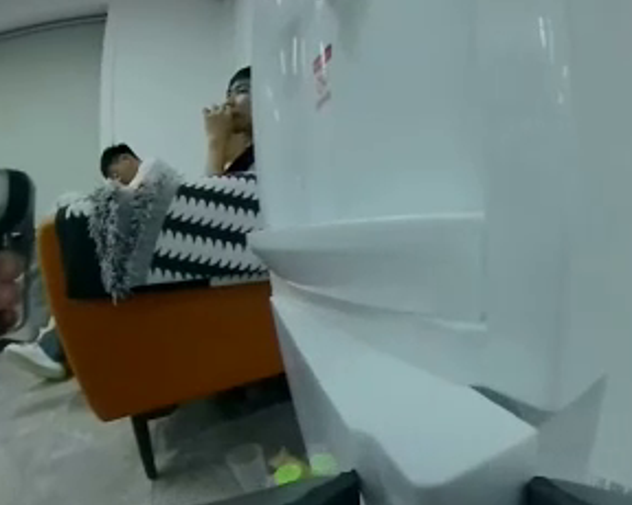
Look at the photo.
Camera-to-point at <450, 345> range?
=> roughly 109mm
Camera-to-point at <523, 457> range?
=> roughly 60mm
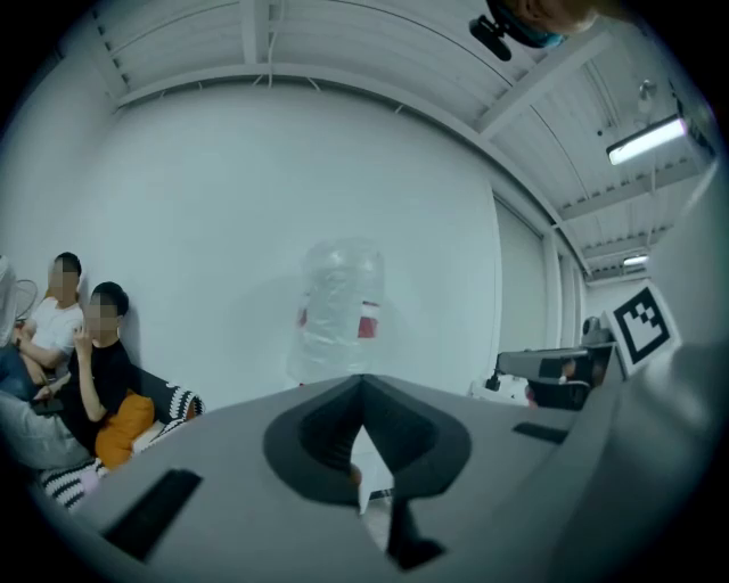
Camera-to-point at <497, 267> range?
=> roughly 1062mm
Camera-to-point at <461, 301> range?
=> roughly 916mm
